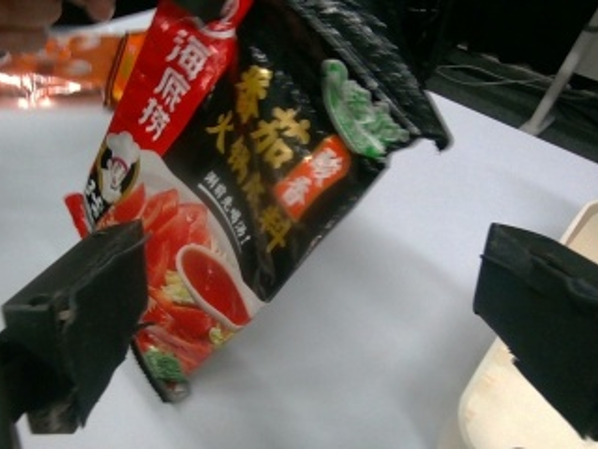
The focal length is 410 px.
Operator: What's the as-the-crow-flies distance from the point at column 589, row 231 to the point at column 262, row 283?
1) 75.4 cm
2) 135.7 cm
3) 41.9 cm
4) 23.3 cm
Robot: 4
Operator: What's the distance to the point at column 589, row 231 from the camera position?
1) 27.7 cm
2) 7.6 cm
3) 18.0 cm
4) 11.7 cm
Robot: 1
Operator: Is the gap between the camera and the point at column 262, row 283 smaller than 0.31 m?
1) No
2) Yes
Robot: 2
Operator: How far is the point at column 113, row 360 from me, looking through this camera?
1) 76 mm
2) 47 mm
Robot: 1
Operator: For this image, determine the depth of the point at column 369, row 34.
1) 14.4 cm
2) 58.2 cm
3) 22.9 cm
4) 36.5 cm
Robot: 1
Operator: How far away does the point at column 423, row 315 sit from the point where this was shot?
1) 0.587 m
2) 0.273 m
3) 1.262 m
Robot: 2
